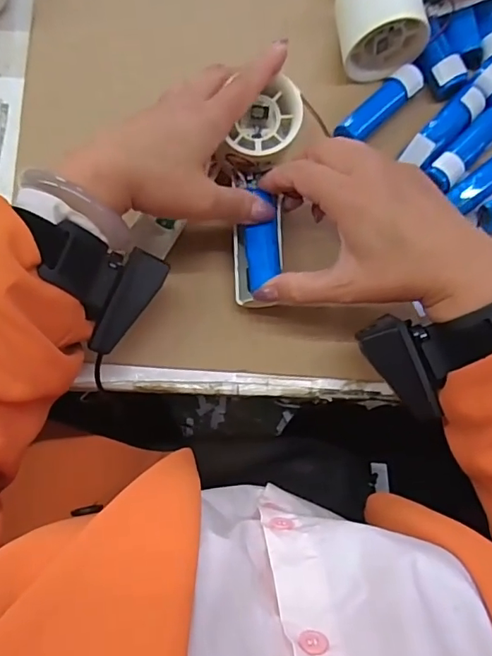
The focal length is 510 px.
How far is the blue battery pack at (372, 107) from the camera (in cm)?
37.9
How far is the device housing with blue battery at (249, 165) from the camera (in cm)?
35.3
